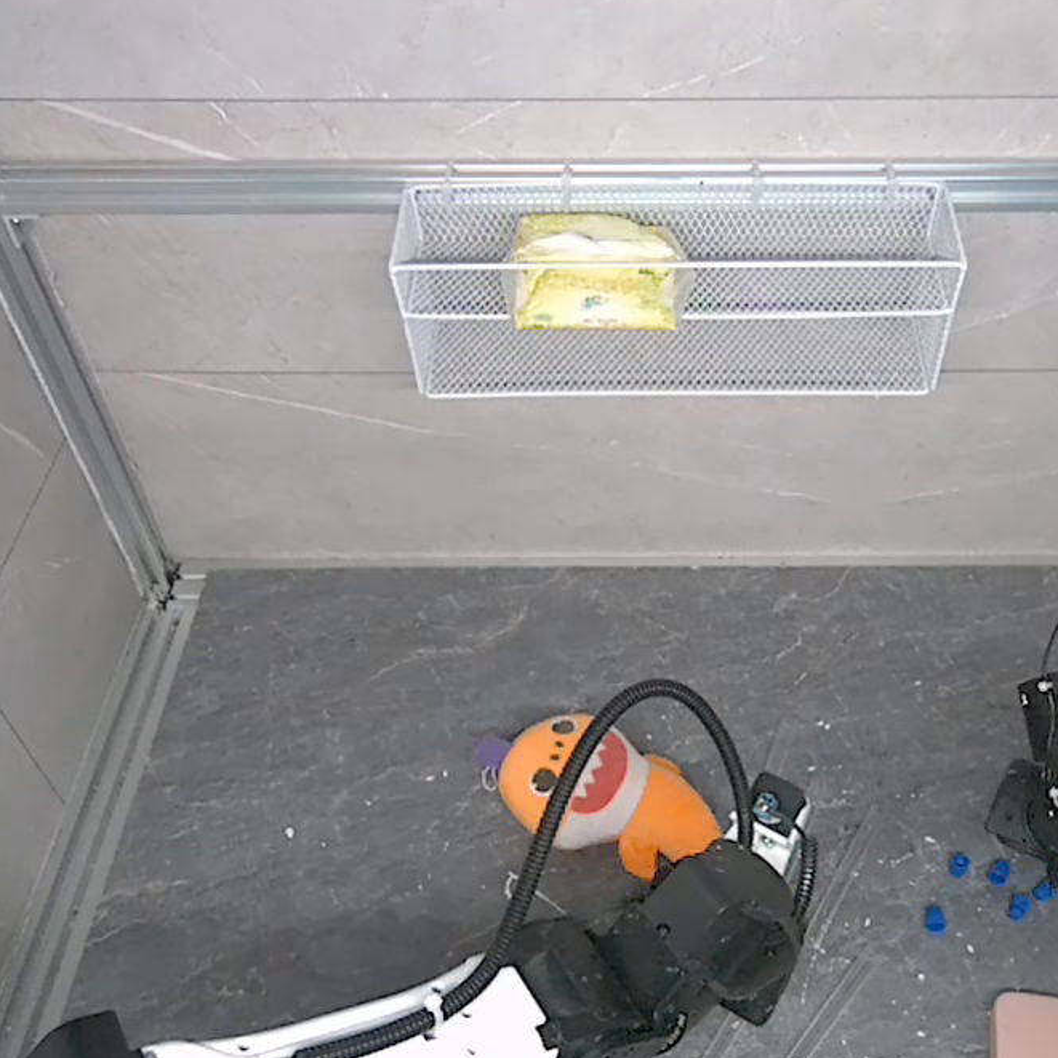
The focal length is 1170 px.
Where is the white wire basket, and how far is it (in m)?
(615, 288), 0.875 m
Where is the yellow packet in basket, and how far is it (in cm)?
(623, 285), 88.0 cm
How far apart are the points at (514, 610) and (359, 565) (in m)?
0.19
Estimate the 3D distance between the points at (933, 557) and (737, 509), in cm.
22.6
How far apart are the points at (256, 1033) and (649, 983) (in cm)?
20.1
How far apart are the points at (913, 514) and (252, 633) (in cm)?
69.3
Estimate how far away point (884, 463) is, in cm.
117.2
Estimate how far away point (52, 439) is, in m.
1.09
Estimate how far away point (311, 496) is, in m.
1.20
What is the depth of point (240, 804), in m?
1.05
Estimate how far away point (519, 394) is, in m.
1.10
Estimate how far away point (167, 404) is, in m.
1.11
